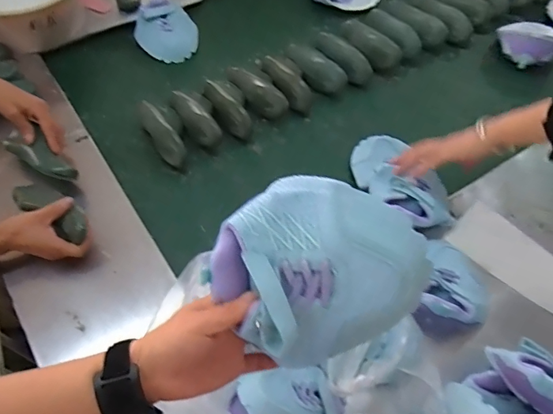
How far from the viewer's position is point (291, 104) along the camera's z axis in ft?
3.170

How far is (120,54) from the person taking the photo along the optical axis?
3.304 ft

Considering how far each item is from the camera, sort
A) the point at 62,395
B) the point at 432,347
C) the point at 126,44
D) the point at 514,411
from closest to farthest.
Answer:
the point at 62,395 → the point at 514,411 → the point at 432,347 → the point at 126,44

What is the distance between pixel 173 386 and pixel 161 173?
1.909 feet

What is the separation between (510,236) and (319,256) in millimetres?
613

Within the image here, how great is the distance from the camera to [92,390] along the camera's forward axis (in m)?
0.307

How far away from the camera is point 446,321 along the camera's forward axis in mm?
699

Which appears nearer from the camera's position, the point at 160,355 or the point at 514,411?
the point at 160,355

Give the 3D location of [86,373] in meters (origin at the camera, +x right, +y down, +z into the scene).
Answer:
(-0.147, 0.129, 0.309)

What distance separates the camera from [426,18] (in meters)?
1.117

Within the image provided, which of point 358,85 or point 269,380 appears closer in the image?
point 269,380

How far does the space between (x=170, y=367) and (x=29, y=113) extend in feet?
2.003

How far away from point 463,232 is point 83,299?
67.0 cm

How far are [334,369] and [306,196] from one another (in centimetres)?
30.6

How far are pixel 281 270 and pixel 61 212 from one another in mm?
454

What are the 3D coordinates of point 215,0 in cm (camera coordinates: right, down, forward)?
(-16.3, -52.6, 114.6)

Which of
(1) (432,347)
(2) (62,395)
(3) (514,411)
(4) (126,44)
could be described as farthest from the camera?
(4) (126,44)

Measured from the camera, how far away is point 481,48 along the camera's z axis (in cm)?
116.6

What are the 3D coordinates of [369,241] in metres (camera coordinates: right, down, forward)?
(0.066, 0.026, 0.324)

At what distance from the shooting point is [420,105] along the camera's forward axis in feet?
3.349

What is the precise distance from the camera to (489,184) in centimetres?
87.3

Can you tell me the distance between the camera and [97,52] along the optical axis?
1.012m

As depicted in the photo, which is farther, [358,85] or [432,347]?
[358,85]
